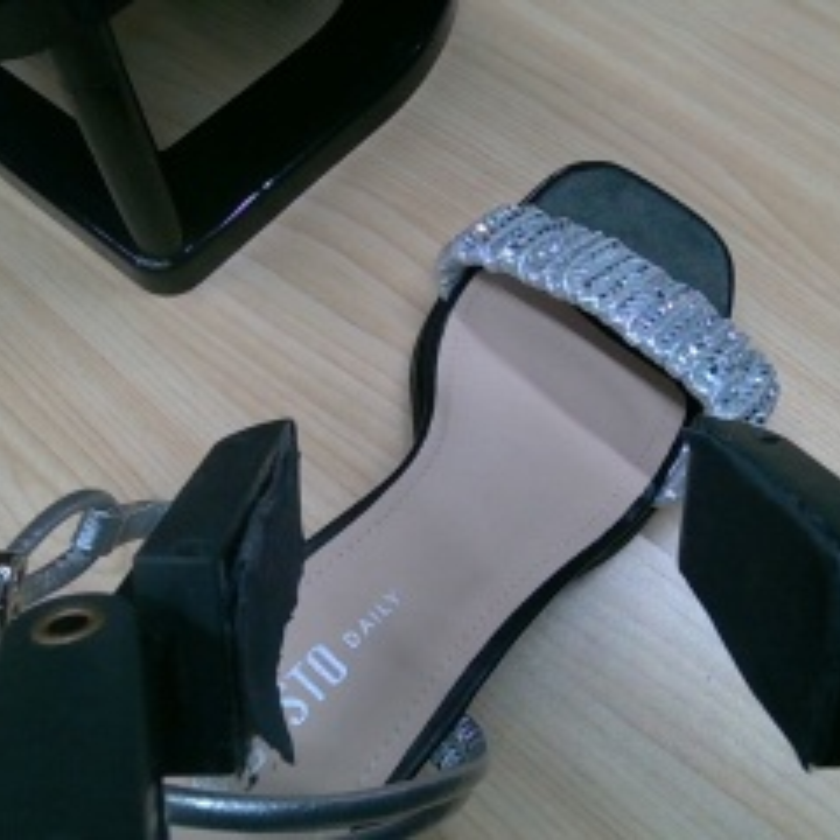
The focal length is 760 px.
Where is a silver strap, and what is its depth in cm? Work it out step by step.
Pixel: (519, 243)
Endpoints: (457, 236), (774, 376)
Size in the image = √((774 - 457)² + (376 - 236)²) = 347 px
True size ≈ 9.3 cm
Distance = focal length · true size / size in the image = 760 · 9.3 / 347 = 20.4 cm
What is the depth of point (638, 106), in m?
0.285
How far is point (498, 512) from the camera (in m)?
0.189
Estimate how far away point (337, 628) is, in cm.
15.7
